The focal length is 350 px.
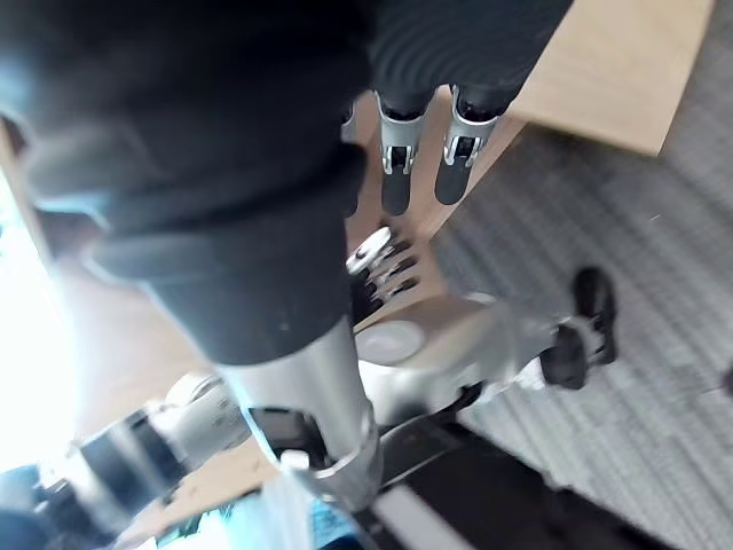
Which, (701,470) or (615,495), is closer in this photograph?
(701,470)

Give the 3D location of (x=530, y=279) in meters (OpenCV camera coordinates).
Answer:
(0.369, -0.017, 0.735)

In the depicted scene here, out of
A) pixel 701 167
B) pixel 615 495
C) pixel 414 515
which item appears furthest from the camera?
pixel 615 495

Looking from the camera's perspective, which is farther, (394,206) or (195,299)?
(394,206)

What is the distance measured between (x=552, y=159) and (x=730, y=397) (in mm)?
484

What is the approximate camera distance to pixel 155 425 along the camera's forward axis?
243mm

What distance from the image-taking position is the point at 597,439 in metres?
0.659

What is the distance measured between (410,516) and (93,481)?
0.671 feet

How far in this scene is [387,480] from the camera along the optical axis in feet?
0.698

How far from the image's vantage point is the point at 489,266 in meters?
0.808

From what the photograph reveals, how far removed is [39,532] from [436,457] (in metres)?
0.255

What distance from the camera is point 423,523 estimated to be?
190 millimetres

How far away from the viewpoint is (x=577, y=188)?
2.130ft

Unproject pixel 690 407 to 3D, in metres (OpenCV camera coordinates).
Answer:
(0.534, 0.193, 0.547)

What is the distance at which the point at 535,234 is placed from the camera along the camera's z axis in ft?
2.354

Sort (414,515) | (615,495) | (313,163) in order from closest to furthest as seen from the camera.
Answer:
(313,163), (414,515), (615,495)

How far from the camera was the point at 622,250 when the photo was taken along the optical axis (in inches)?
23.78

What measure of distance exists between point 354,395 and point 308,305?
2.55 inches

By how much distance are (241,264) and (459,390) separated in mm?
290

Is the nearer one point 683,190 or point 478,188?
point 683,190

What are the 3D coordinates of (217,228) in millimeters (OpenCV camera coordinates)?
(-23, -9, 56)

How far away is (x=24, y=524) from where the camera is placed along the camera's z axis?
207mm

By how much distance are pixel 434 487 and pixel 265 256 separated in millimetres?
202
